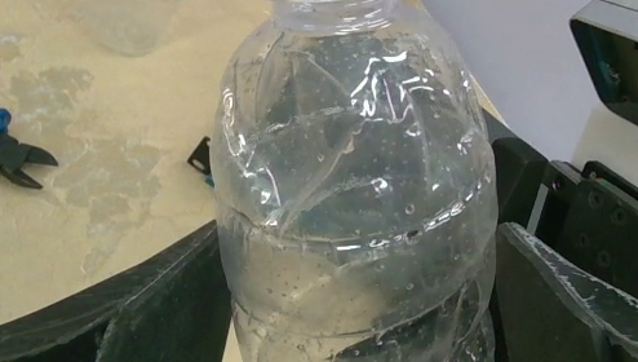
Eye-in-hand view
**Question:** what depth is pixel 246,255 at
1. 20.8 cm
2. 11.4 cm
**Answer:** 2.

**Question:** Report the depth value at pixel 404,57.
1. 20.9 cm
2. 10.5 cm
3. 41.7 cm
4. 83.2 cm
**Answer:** 2.

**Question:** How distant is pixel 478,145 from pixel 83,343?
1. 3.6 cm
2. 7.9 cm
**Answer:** 2.

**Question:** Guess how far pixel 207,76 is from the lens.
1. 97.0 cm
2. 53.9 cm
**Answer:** 2.

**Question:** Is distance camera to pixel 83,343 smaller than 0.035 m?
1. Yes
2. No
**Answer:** 2.

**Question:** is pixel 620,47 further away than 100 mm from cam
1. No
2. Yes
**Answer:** 2.

